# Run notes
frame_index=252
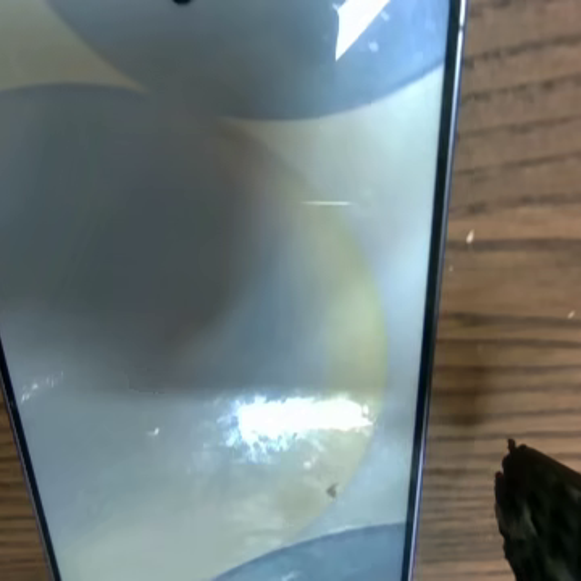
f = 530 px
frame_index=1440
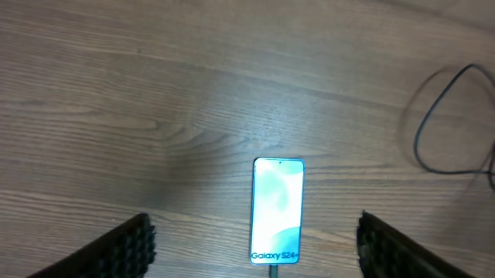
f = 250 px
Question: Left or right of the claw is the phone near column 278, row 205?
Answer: right

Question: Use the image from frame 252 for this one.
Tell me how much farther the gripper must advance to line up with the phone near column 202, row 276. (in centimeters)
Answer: 0.8

